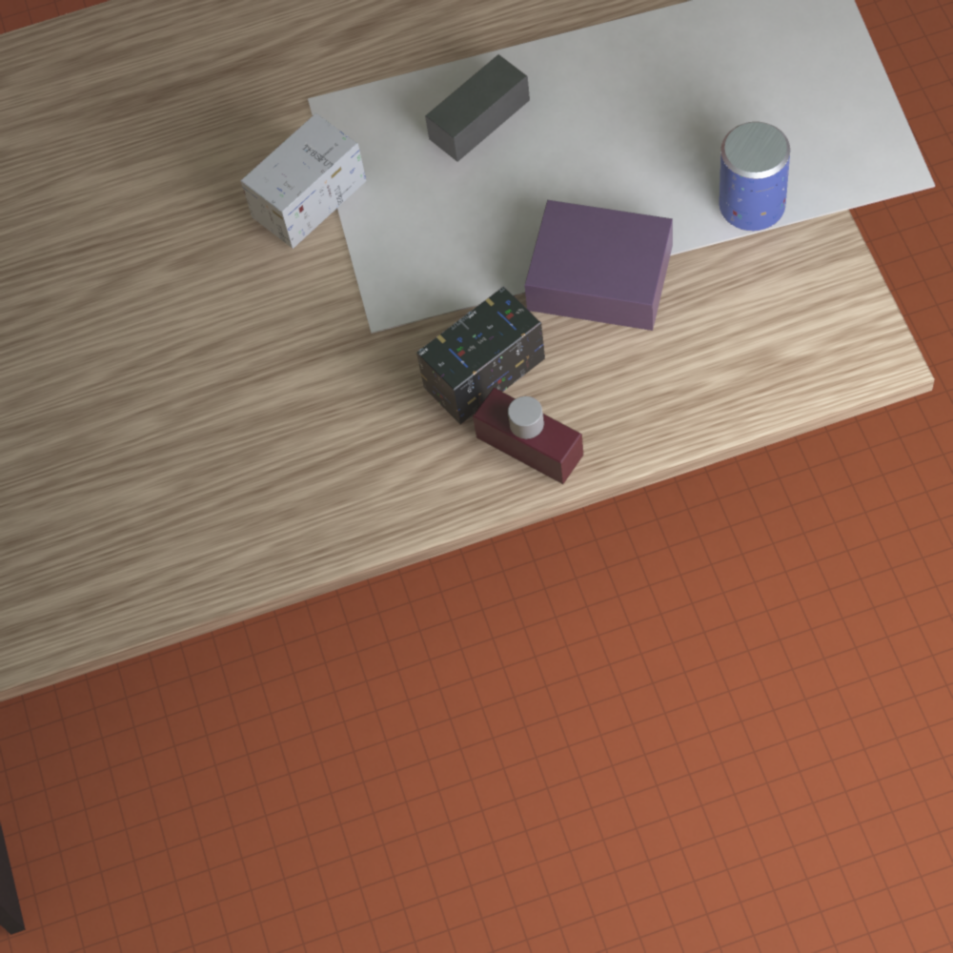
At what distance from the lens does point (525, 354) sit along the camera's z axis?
2.267 m

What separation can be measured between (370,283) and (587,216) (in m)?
0.254

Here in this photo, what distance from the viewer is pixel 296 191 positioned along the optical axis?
234.3 cm

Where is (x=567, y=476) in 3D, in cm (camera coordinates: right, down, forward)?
(9.6, 0.1, 223.5)

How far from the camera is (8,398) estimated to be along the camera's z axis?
92.18 inches

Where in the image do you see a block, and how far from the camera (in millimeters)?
[536,451], 2204 millimeters

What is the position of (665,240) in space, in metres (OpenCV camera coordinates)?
(0.205, -0.255, 2.298)

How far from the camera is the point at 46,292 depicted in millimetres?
2402

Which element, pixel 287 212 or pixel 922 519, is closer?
pixel 287 212

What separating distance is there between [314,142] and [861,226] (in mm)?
1090

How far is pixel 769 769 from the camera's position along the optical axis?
278.9cm

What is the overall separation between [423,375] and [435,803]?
29.93 inches

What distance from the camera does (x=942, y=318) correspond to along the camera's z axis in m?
3.076

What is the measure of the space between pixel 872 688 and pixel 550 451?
83.3 cm

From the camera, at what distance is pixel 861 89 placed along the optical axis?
2434 mm

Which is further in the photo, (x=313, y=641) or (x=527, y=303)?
(x=313, y=641)

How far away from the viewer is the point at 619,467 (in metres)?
2.241

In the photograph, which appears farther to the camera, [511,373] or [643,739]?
[643,739]
